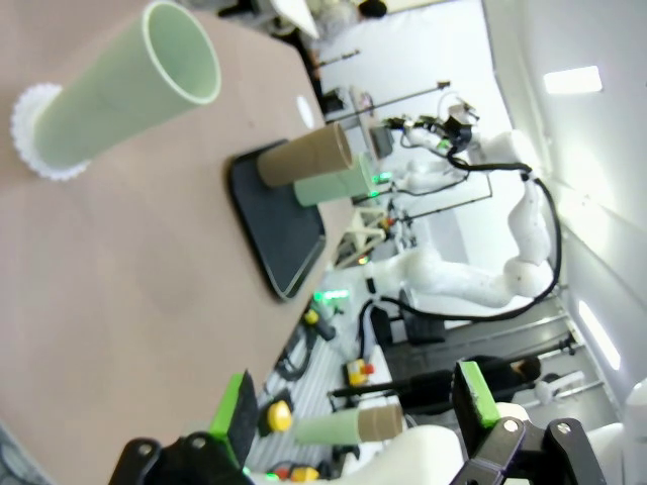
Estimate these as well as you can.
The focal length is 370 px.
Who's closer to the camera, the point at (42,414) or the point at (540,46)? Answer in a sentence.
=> The point at (42,414) is nearer the lens.
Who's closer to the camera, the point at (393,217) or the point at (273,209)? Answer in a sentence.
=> The point at (273,209) is nearer the lens.
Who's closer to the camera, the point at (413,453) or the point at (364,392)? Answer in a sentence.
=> The point at (413,453) is nearer the lens.
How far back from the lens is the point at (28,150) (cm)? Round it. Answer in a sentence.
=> It's roughly 23 cm from the lens.
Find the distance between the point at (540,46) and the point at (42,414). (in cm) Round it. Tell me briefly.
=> Close to 382 cm.
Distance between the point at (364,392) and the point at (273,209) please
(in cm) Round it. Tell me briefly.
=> About 51 cm.
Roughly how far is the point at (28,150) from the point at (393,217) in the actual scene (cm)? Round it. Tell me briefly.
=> About 264 cm, straight-line.
